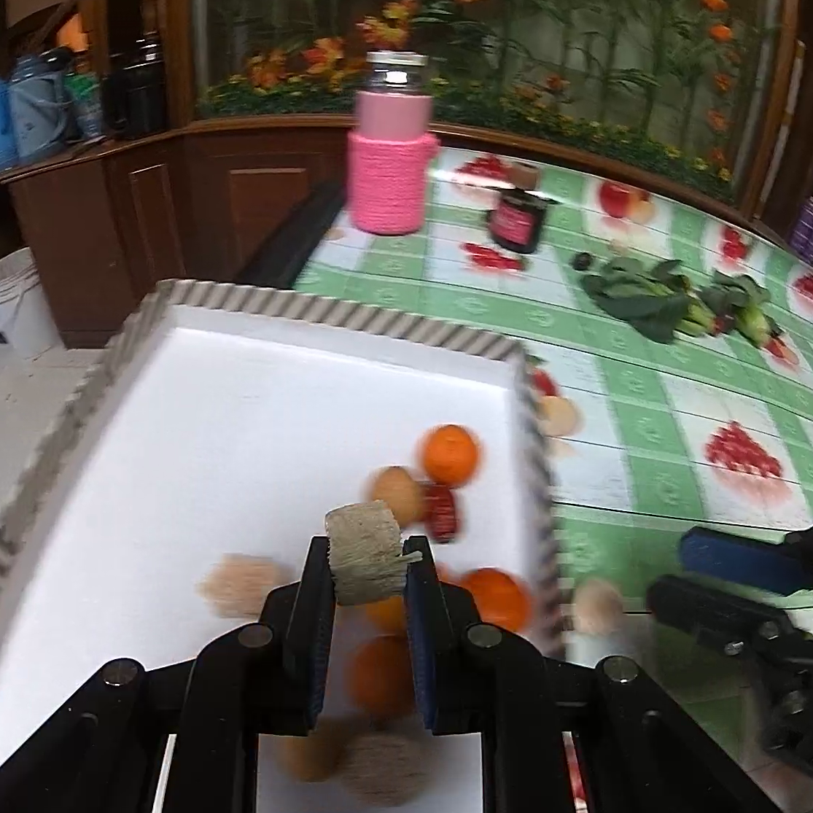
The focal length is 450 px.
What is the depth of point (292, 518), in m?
0.20
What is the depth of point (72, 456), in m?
0.18
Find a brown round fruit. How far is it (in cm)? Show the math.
Location: (391, 486)
Opposite edges: (374, 474), (423, 515)
Apparent span = √((423 − 374)² + (515 − 474)²) = 64 px
Real span ≈ 2.7 cm
Depth = focal length × real span ÷ apparent span = 450 × 2.7 ÷ 64 = 19.0 cm
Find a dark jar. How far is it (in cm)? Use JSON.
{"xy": [517, 220], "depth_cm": 39.3}
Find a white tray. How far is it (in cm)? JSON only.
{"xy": [233, 427], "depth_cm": 22.7}
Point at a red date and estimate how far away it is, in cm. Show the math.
Location: (440, 496)
Opposite edges: (440, 484), (443, 543)
Apparent span = √((443 − 440)² + (543 − 484)²) = 59 px
Real span ≈ 2.7 cm
Depth = focal length × real span ÷ apparent span = 450 × 2.7 ÷ 59 = 20.6 cm
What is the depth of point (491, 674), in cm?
7.0
